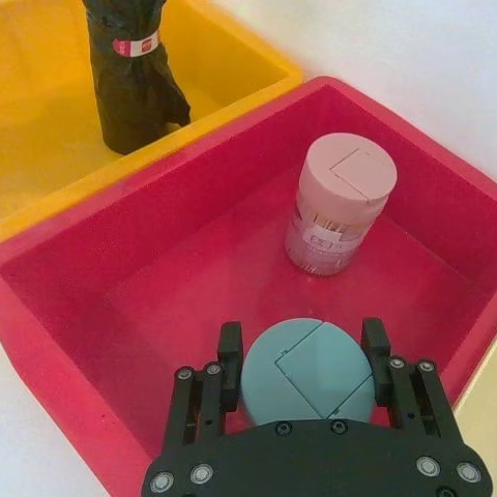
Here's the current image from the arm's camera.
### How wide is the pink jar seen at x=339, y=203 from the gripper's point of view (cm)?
Around 4.4 centimeters across.

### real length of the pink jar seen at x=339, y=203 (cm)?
Approximately 8.8 centimeters.

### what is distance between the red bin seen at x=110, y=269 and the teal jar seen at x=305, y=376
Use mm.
Estimated: 139 millimeters.

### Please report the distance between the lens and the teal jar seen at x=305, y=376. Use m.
Looks like 0.130 meters.

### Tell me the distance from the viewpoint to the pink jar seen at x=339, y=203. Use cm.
Close to 20.5 centimeters.

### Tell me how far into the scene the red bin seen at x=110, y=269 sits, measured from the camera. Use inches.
It's 8.7 inches away.

